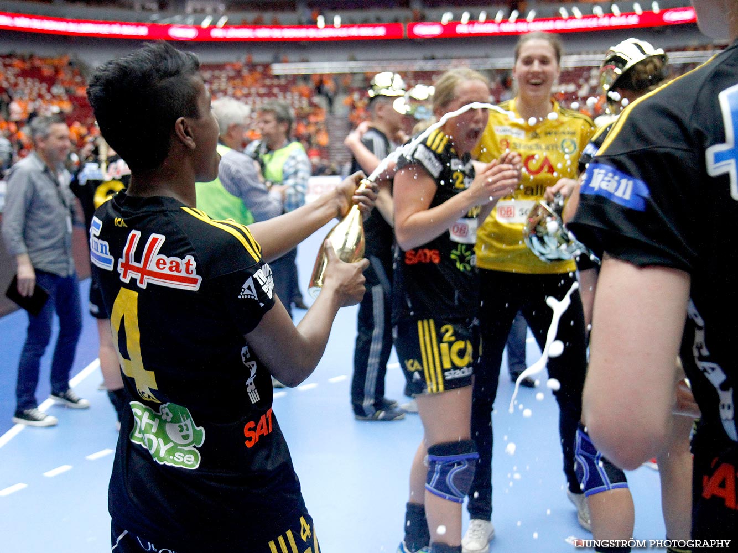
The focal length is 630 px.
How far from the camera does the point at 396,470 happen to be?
135 inches

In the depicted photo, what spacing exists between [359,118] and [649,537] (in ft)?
82.6

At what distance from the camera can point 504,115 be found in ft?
9.25

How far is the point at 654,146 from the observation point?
29.5 inches

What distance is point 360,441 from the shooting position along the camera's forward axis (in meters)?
3.82

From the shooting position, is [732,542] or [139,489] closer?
[732,542]

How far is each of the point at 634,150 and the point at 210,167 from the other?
35.7 inches

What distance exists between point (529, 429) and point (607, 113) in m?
2.08

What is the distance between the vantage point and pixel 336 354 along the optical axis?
5609 mm

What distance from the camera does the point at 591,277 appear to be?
2.47 metres

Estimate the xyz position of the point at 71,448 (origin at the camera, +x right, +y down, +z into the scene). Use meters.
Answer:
(-1.78, 1.03, 3.78)

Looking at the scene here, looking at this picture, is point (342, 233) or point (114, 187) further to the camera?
point (114, 187)

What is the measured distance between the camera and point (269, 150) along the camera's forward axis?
203 inches

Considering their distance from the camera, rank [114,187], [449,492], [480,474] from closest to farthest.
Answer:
[449,492], [480,474], [114,187]

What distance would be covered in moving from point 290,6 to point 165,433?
112 ft

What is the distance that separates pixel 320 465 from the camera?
3.49 m

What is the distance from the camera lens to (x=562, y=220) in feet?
8.12

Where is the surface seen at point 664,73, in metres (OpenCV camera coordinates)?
(1.07, -0.73, 2.29)

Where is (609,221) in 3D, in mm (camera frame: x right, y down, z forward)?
(289, -66, 758)

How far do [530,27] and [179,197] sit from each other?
30018 mm

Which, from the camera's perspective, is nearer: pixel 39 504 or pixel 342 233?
pixel 342 233

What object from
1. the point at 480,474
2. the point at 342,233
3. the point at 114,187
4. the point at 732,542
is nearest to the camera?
the point at 732,542

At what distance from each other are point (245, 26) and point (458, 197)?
30.5 meters
